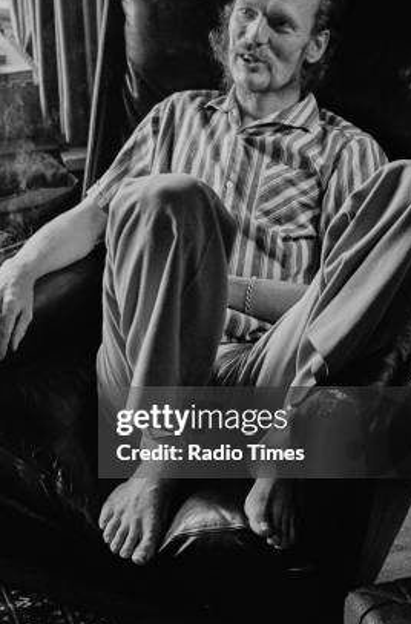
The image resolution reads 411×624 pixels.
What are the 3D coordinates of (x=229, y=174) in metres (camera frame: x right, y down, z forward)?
(0.04, -0.24, 1.68)

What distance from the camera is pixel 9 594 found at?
5.44 feet

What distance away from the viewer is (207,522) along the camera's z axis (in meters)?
1.39

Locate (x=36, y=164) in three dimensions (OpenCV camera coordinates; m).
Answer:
(-0.39, -0.33, 2.16)

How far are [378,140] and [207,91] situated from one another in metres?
0.33

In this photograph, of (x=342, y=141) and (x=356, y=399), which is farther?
(x=342, y=141)

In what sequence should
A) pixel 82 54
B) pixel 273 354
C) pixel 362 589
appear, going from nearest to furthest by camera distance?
pixel 362 589, pixel 273 354, pixel 82 54

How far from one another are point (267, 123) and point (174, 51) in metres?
0.30

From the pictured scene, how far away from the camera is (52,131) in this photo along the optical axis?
226 cm

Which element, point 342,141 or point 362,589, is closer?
point 362,589

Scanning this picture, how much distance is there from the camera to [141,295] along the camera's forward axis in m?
1.45

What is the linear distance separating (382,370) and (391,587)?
0.29 m

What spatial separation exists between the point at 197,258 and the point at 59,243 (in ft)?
1.12

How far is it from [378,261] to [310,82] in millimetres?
516

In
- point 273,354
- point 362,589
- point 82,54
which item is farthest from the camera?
point 82,54

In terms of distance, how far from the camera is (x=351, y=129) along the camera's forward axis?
1688 millimetres

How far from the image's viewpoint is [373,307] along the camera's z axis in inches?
53.0

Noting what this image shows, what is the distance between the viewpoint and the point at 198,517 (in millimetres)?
1400

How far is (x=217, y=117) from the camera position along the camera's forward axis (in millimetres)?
1727

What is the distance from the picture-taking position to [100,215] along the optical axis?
1.71 metres

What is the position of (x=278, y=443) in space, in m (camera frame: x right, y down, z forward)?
(0.11, 0.19, 1.42)

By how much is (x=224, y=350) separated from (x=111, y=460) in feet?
0.83
